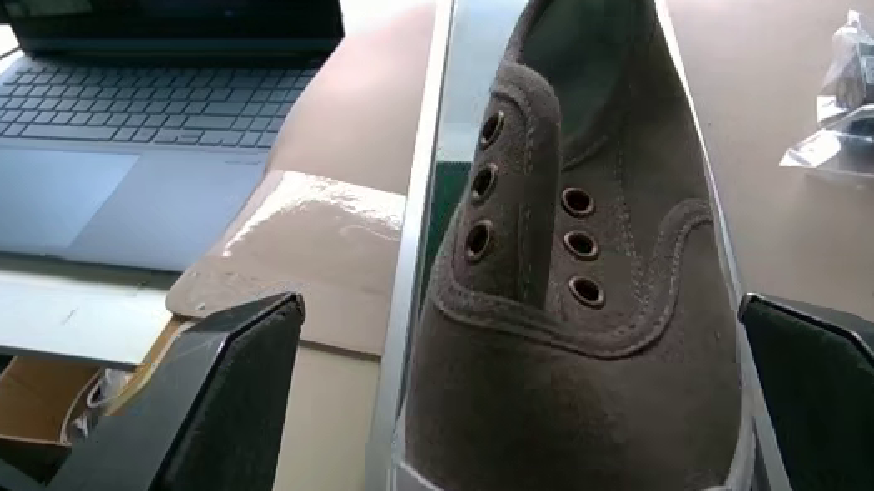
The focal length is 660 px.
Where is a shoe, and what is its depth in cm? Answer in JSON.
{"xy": [576, 448], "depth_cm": 9.9}
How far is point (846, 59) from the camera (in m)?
0.311
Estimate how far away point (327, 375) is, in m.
0.233
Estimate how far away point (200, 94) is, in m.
0.489
